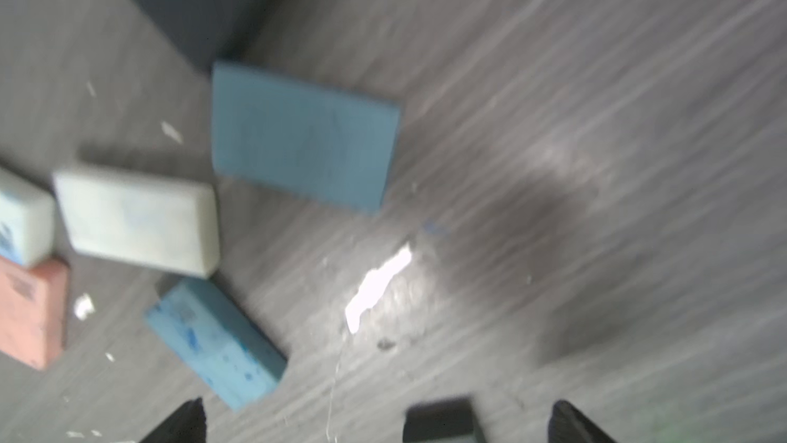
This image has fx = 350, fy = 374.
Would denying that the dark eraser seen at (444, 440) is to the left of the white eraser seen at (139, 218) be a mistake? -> No.
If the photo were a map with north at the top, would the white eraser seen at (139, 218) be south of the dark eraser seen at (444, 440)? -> No.
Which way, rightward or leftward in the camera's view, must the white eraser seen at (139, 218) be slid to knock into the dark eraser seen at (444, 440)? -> Rightward.
